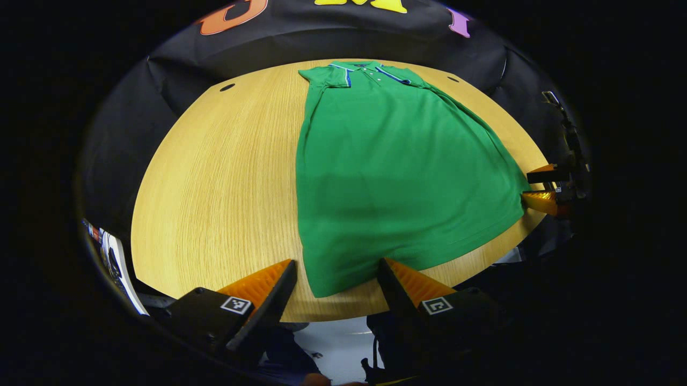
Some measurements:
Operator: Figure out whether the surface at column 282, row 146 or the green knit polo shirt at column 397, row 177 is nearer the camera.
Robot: The green knit polo shirt at column 397, row 177
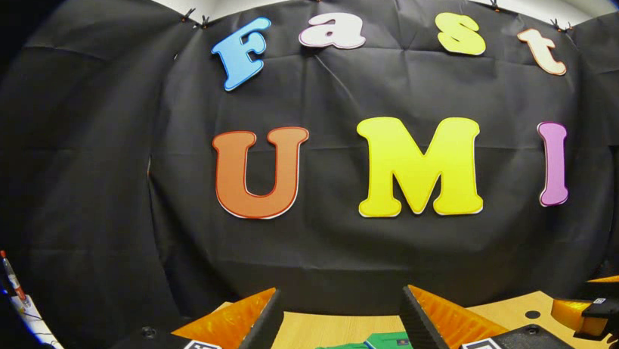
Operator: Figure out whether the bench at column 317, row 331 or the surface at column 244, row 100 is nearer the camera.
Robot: The bench at column 317, row 331
